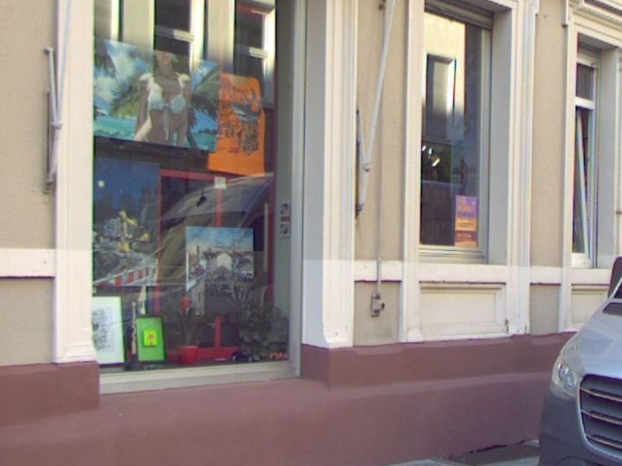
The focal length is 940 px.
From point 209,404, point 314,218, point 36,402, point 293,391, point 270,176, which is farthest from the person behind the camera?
point 270,176

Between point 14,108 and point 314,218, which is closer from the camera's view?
point 14,108

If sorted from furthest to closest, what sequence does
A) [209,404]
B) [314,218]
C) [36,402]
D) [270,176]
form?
1. [270,176]
2. [314,218]
3. [209,404]
4. [36,402]

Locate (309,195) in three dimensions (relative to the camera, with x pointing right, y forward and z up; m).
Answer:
(-0.01, 6.71, 0.25)

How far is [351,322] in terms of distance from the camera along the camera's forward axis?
263 inches

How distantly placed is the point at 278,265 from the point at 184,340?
3.57ft

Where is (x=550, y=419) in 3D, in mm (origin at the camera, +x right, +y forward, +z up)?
(1300, 5000, -972)

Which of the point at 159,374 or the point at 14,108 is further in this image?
the point at 159,374

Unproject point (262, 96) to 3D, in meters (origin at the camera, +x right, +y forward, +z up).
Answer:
(-0.35, 6.97, 0.96)

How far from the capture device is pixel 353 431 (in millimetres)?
6440

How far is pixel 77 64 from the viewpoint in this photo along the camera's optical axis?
5.31 metres

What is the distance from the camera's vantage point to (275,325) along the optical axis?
22.7 feet

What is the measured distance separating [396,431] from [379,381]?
368 mm

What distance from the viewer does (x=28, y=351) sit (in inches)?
199

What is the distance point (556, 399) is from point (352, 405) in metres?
1.87

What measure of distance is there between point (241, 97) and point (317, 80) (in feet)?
1.90

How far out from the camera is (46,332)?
513cm

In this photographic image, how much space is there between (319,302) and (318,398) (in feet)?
2.26

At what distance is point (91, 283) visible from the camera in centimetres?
535

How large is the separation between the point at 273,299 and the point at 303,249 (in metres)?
0.59

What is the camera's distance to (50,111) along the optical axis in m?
5.14

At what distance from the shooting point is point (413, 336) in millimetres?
7129
